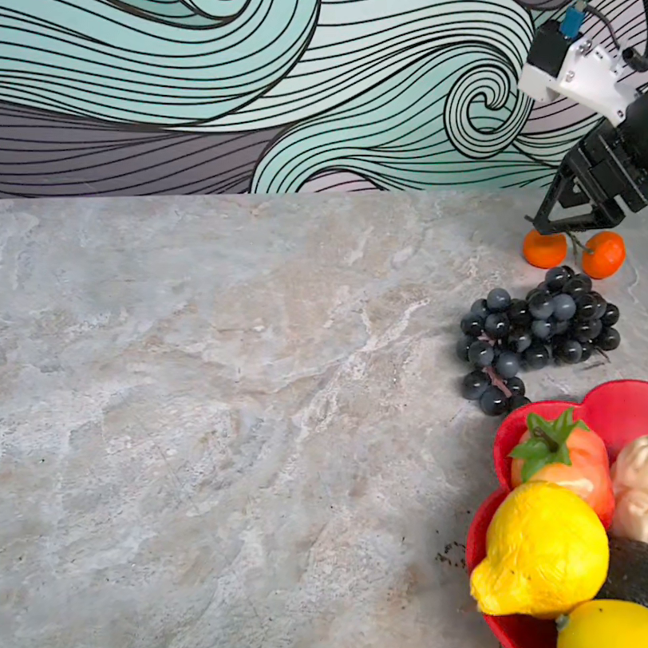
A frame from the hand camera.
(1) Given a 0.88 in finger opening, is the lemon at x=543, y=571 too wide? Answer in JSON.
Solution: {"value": true}
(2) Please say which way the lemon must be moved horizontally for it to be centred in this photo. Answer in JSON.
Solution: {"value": "left"}
